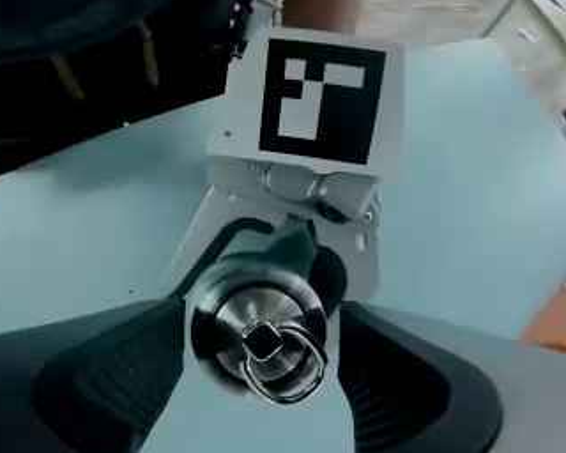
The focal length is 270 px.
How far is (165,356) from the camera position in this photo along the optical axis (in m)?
0.081

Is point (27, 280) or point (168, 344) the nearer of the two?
point (168, 344)

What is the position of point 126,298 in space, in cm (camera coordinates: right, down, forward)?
(-13.7, 6.8, 21.6)

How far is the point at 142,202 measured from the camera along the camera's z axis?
23.5 cm

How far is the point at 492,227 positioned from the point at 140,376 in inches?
15.61

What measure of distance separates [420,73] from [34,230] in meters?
0.534

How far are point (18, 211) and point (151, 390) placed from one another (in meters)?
0.276

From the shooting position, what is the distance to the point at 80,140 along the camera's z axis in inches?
9.25

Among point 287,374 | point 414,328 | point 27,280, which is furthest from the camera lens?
point 27,280

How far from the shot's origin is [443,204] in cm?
29.8

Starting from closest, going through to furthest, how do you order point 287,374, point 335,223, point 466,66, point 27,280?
point 287,374 < point 335,223 < point 27,280 < point 466,66

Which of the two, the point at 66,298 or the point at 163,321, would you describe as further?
the point at 66,298

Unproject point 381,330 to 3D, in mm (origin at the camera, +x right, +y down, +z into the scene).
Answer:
(28, 30, 75)

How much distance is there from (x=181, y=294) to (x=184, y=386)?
0.356 feet

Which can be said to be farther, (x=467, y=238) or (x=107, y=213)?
(x=467, y=238)

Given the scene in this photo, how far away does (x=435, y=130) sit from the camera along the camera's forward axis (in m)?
0.320

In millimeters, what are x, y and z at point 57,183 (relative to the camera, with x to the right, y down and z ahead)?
(-234, -36, 219)

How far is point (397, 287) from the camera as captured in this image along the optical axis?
267 millimetres

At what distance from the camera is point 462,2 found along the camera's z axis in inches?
78.46

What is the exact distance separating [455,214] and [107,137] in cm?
41.1

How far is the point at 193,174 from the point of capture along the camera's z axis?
0.248 meters

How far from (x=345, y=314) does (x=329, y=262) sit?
0.212 feet

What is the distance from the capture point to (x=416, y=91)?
0.327m
